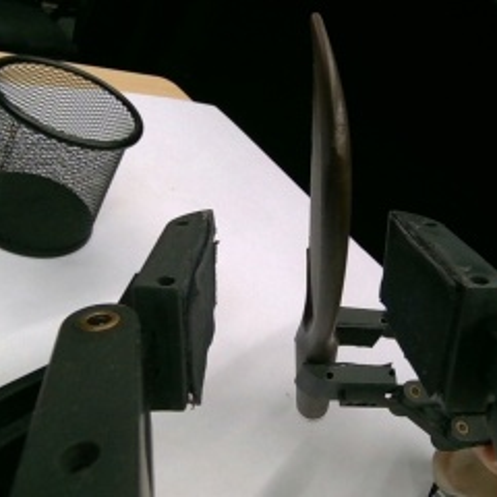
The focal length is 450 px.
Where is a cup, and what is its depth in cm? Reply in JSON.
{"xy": [38, 183], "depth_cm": 26.3}
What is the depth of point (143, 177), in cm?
43.4
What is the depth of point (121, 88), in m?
0.577
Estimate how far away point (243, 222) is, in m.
0.472
